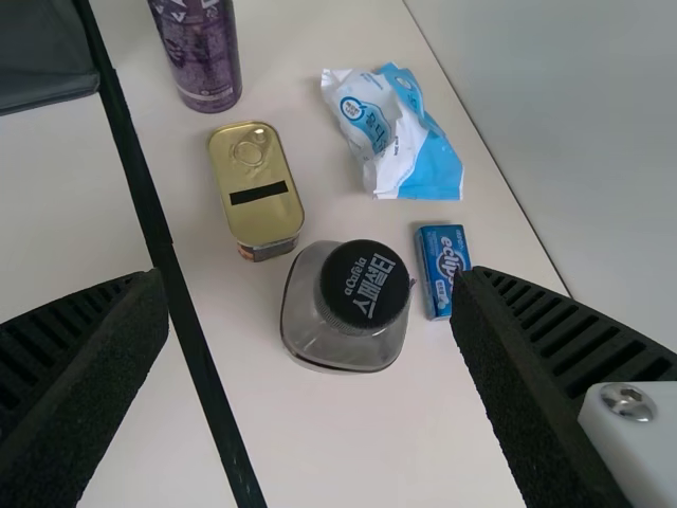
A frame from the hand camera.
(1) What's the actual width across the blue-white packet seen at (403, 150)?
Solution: Close to 0.074 m.
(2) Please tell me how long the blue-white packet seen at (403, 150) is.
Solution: Around 0.112 m long.
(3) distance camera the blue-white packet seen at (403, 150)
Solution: I'd estimate 0.315 m.
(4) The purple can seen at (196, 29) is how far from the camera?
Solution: I'd say 0.283 m.
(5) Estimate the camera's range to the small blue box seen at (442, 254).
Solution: Roughly 0.343 m from the viewpoint.
